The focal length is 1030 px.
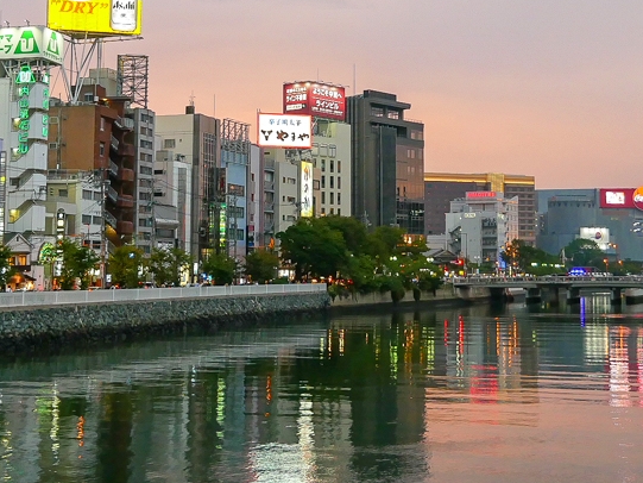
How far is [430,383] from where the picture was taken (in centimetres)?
4509

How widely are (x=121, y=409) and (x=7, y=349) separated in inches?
893

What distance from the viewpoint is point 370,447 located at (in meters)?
28.2

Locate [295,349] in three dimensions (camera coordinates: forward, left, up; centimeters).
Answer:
(6489, 163, -669)

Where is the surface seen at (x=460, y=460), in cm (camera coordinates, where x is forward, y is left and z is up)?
(2626, -349, -549)

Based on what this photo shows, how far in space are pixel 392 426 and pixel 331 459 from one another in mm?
6257

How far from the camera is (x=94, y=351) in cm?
6099

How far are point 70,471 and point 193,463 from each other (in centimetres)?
297

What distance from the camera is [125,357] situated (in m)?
57.1

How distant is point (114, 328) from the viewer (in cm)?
6868

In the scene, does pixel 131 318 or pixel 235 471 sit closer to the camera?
pixel 235 471

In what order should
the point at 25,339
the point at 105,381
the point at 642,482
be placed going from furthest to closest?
1. the point at 25,339
2. the point at 105,381
3. the point at 642,482

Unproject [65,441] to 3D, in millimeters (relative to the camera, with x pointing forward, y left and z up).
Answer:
(28483, 6970, -5446)

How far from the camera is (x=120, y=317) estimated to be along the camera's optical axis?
70.0m

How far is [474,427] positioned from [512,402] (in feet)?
22.7

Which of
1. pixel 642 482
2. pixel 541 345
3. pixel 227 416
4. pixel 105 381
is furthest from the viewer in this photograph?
pixel 541 345

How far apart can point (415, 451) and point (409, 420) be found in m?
6.02

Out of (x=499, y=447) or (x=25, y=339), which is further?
(x=25, y=339)

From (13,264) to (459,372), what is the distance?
129ft

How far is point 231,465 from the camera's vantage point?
25476 millimetres

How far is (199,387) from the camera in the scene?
4242cm

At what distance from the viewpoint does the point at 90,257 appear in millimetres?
76221

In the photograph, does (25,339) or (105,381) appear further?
(25,339)
